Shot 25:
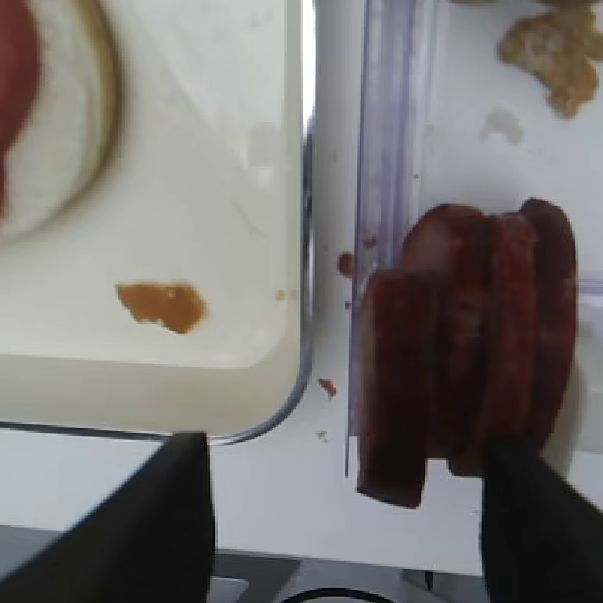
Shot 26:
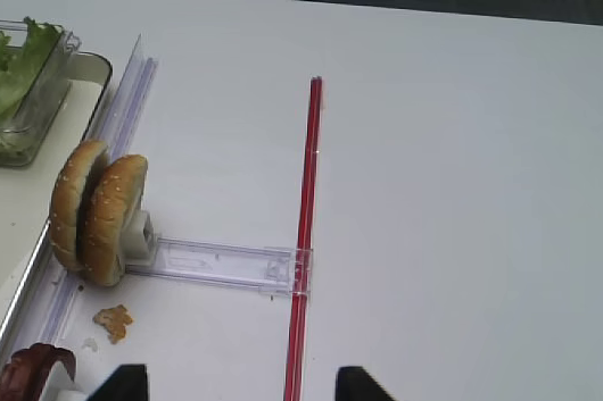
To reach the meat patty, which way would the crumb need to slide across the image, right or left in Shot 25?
left
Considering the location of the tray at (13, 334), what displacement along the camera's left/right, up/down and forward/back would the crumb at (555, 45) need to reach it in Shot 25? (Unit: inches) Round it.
left by 6 in, then down by 3 in, then forward by 2 in
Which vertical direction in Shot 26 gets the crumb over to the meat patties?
down
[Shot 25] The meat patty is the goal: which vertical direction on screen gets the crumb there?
down
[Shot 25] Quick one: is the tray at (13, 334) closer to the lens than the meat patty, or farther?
farther
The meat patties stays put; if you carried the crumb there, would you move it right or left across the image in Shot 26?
left
